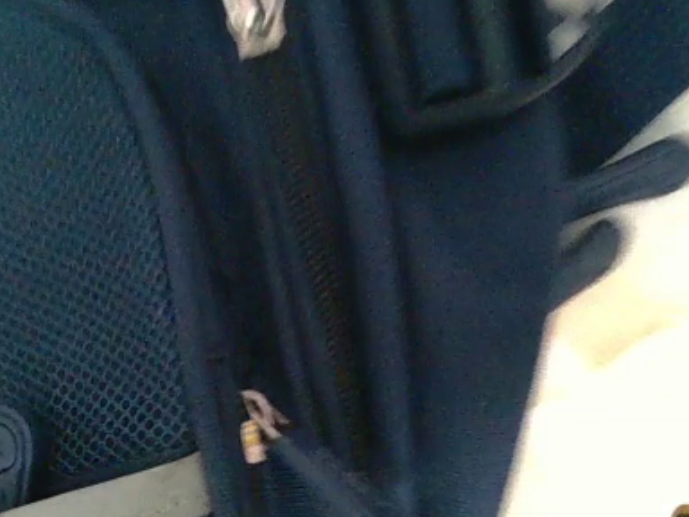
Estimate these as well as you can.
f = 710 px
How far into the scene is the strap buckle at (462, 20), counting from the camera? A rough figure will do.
12 cm.

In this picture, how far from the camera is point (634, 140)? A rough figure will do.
Depth: 16 cm.

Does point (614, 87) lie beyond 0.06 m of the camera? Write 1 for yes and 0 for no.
1

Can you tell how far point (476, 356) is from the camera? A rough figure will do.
Its depth is about 13 cm.

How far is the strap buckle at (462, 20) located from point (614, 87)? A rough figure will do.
It comes to 5 cm.

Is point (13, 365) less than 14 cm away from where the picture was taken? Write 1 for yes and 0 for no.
1

